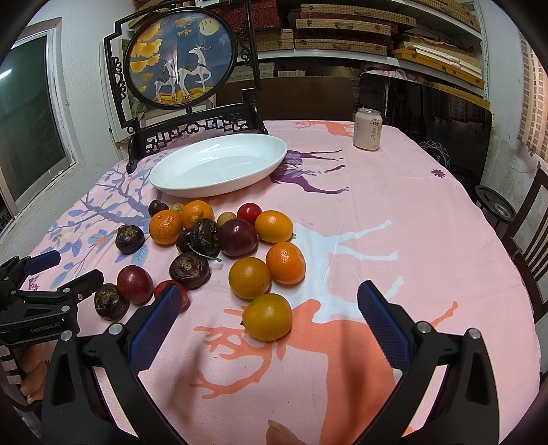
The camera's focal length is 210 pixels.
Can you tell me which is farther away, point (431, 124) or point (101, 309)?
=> point (431, 124)
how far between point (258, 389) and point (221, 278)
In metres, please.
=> 0.112
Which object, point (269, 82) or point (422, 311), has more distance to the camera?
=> point (269, 82)
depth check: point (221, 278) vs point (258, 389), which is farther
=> point (221, 278)
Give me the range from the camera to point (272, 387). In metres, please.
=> 0.115
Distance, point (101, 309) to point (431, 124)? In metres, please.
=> 2.619
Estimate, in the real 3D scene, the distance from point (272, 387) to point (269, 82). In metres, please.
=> 1.301
